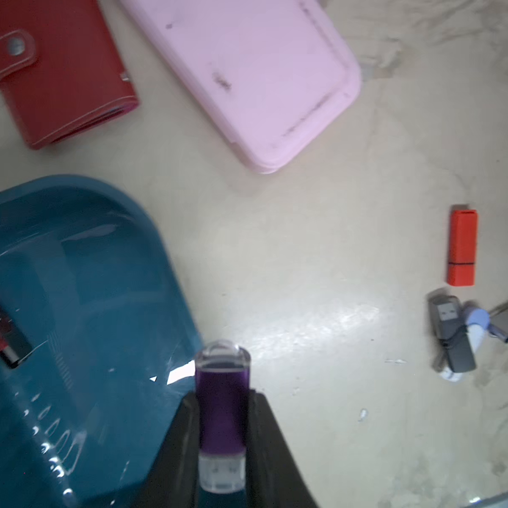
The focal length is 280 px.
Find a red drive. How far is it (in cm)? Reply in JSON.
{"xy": [463, 217], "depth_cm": 21.9}
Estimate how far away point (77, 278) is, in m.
0.20
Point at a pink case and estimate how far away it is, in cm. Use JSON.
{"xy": [262, 59], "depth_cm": 16.9}
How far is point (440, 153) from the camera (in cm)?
21.7
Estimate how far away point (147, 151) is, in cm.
19.9
